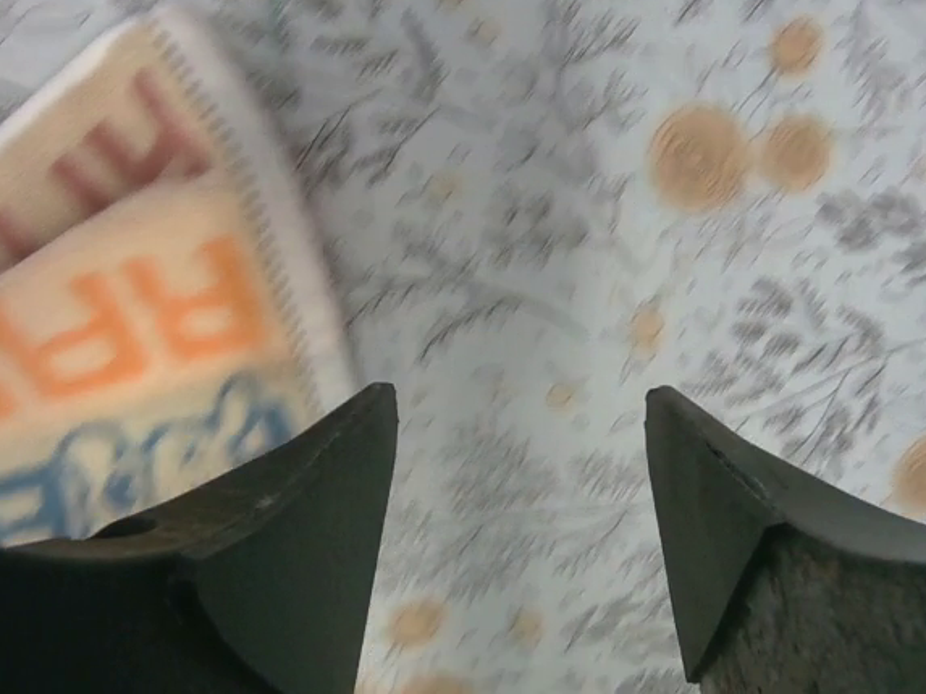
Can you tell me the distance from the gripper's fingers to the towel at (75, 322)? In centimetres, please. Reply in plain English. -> About 16.2 centimetres.
